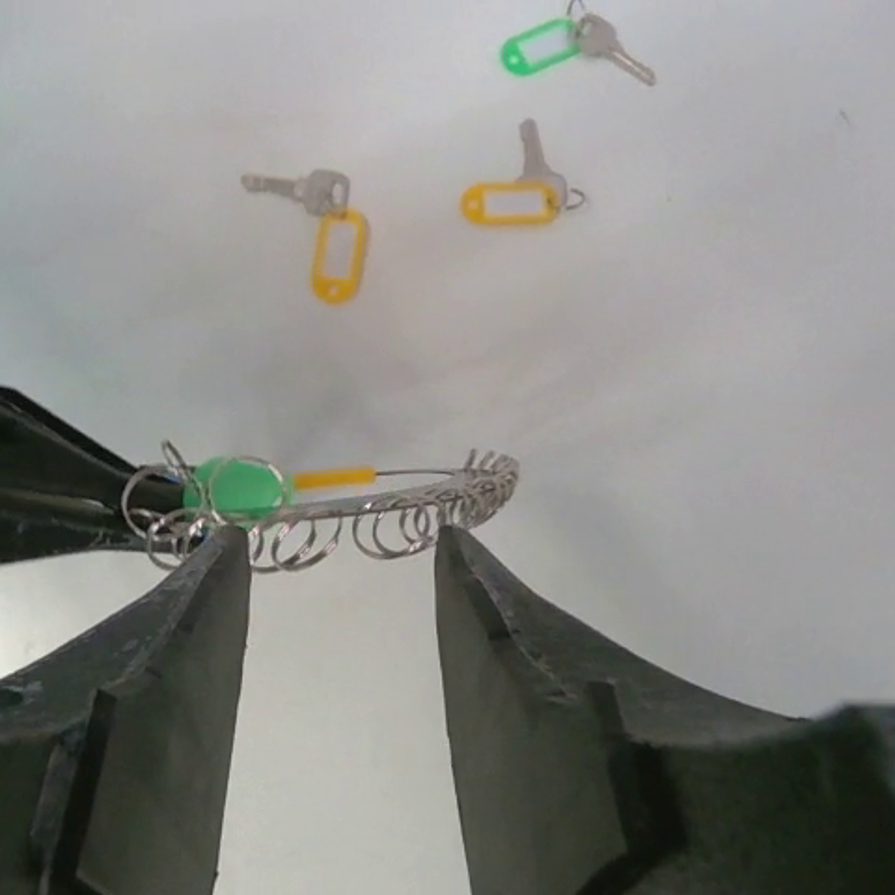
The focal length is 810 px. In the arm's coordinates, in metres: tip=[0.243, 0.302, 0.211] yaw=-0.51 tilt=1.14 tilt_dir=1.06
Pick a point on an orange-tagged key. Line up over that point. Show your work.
Orange-tagged key: at (345, 232)
Spot straight below the gripper: (346, 605)
Offset right in the image: about 0.001 m
Offset up in the image: about 0.181 m
Image right, in the arm's axes = (cos(yaw), sin(yaw)) = (cos(-0.51), sin(-0.51)) = (0.873, -0.488)
Image up, in the arm's axes = (-sin(yaw), cos(yaw)) = (0.488, 0.873)
Move = offset right * image right + offset up * image up = 0.001 * (0.873, -0.488) + 0.181 * (0.488, 0.873) = (0.089, 0.158) m
Target = tip + move = (0.243, 0.302) + (0.089, 0.158) = (0.332, 0.460) m
Length of the move = sqrt(0.089^2 + 0.158^2) = 0.181 m
Lined up before the move (within 0.02 m)? 0.181 >= 0.02, so no
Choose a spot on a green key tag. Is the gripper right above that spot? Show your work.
Green key tag: at (537, 47)
Spot straight below the gripper: (346, 605)
Offset right in the image: about 0.104 m
Offset up in the image: about 0.293 m
Image right, in the arm's axes = (cos(yaw), sin(yaw)) = (cos(-0.51), sin(-0.51)) = (0.873, -0.488)
Image up, in the arm's axes = (-sin(yaw), cos(yaw)) = (0.488, 0.873)
Move = offset right * image right + offset up * image up = 0.104 * (0.873, -0.488) + 0.293 * (0.488, 0.873) = (0.234, 0.205) m
Target = tip + move = (0.243, 0.302) + (0.234, 0.205) = (0.477, 0.507) m
Length of the move = sqrt(0.234^2 + 0.205^2) = 0.311 m
Lined up (within 0.02 m)? 0.311 >= 0.02, so no
